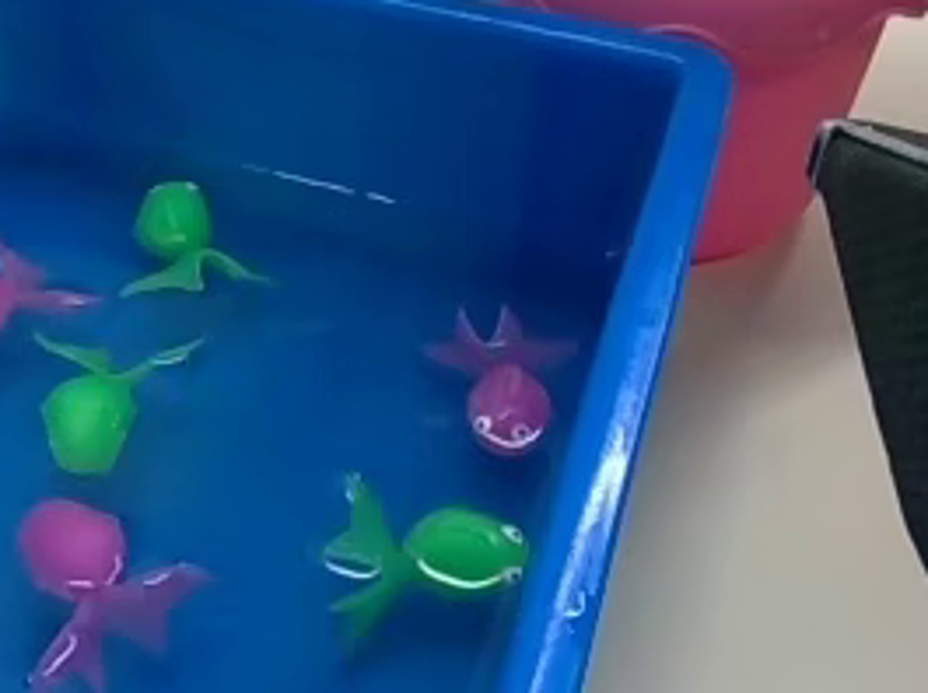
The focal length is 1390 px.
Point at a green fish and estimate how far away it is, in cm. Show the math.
Location: (464, 554)
Endpoints: (323, 551), (481, 597)
Size in the image = sqrt((481 - 323)^2 + (597 - 551)^2) = 165 px
True size: about 3.1 cm
Distance = focal length * true size / size in the image = 1390 * 3.1 / 165 = 26.1 cm
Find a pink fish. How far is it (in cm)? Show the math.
Location: (513, 414)
Endpoints: (432, 343), (551, 410)
Size in the image = sqrt((551 - 432)^2 + (410 - 343)^2) = 137 px
True size: about 3.1 cm
Distance = focal length * true size / size in the image = 1390 * 3.1 / 137 = 31.5 cm
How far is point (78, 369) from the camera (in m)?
0.302
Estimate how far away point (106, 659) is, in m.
0.247
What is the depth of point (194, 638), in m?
0.250
